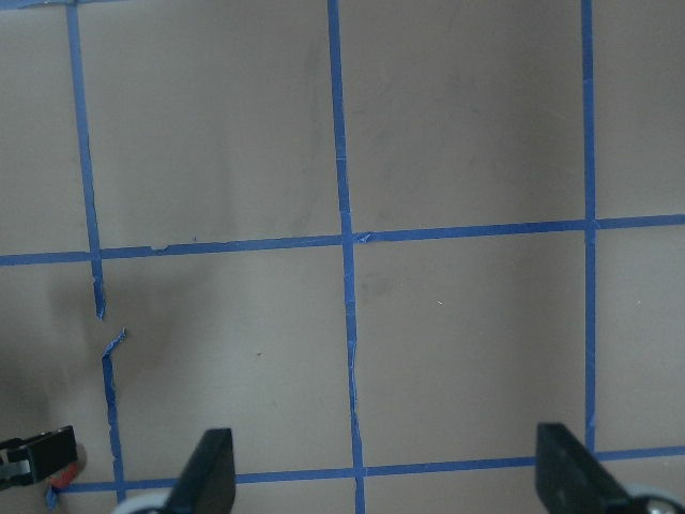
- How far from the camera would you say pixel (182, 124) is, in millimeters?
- Roughly 468 millimeters
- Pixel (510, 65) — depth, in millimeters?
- Roughly 464 millimeters
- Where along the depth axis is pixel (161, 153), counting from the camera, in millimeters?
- Roughly 471 millimeters
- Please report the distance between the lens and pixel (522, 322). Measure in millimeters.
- Roughly 491 millimeters
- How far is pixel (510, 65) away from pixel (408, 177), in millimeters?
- Roughly 139 millimeters
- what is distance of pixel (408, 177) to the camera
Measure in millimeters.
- Roughly 475 millimeters
